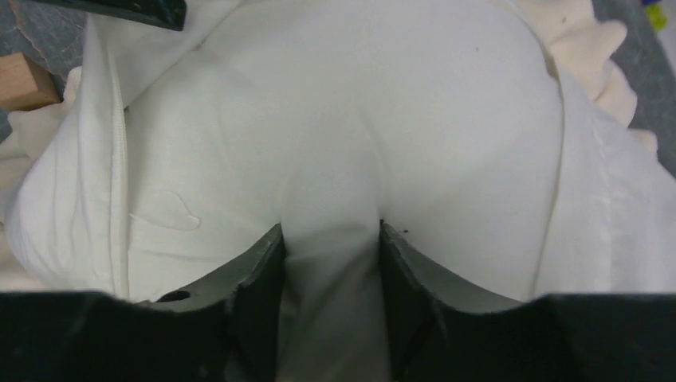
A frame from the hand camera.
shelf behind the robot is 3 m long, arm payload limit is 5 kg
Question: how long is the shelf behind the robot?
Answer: The shelf is 3 m long.

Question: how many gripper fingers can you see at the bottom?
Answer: There are two gripper fingers.

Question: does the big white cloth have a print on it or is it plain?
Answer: It's plain, with some folds and creases.

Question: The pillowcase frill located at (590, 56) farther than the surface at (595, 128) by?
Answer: 4.1 centimeters

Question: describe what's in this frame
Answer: A black gripper is at a large piece of white fabric with cream ruffled edging, with a small brown block at the left and part of a dark object at the top left.

